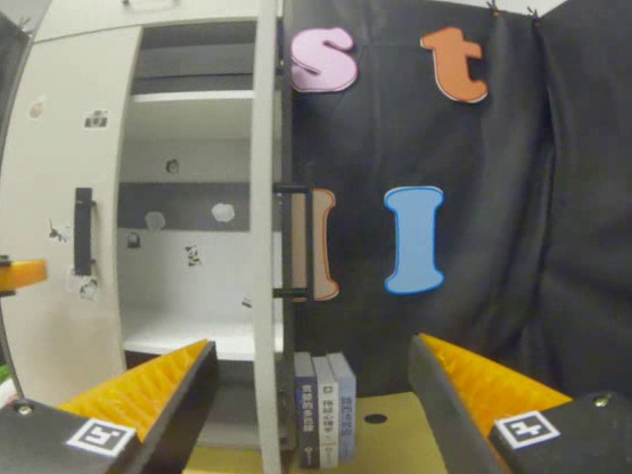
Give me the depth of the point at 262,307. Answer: approximately 0.264 m
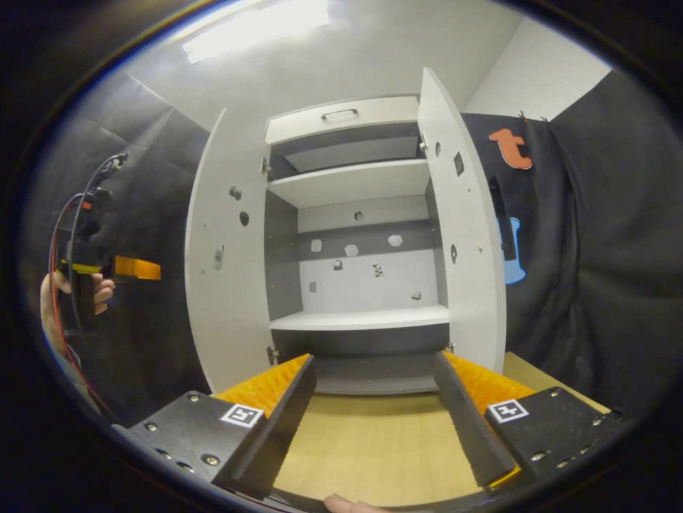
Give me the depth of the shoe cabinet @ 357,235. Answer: approximately 0.825 m
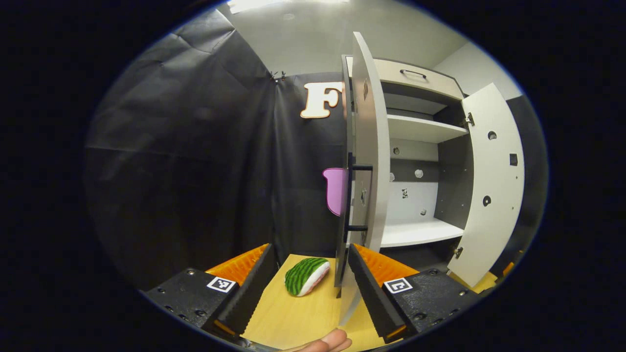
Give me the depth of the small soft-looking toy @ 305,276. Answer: approximately 0.494 m
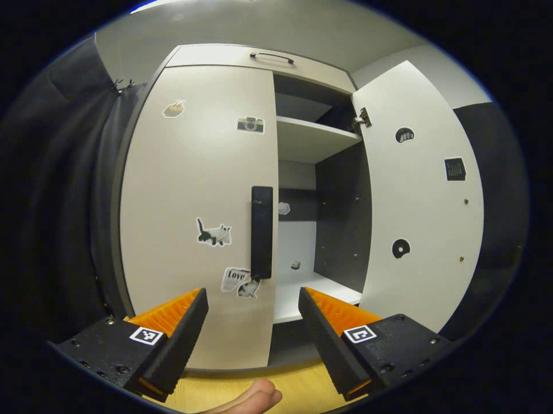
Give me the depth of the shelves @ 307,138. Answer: approximately 0.427 m
